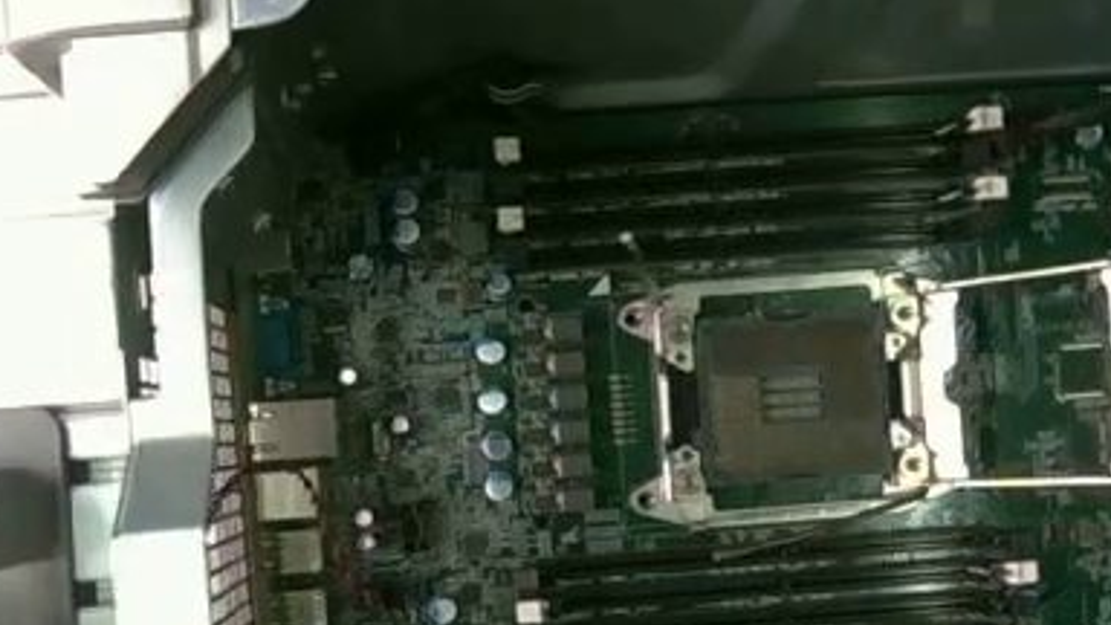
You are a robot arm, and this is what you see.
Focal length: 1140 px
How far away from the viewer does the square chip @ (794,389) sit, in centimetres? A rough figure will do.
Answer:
35
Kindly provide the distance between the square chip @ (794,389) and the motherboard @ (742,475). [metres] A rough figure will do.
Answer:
0.03
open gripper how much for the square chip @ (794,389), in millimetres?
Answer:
58
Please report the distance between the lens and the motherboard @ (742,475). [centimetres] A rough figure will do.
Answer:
35
